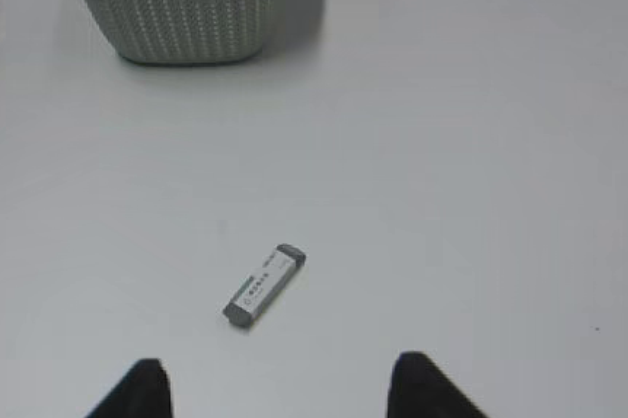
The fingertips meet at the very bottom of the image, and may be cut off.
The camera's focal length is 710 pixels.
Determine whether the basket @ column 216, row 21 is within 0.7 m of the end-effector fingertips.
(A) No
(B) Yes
B
